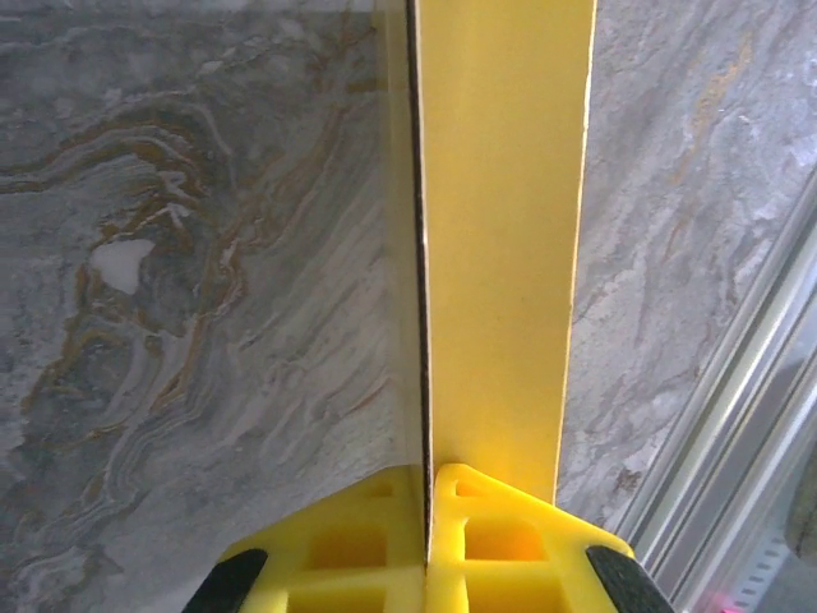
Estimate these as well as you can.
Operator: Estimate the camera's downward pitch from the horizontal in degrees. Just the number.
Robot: 67
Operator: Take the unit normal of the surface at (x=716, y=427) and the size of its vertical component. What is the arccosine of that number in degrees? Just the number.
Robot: 1
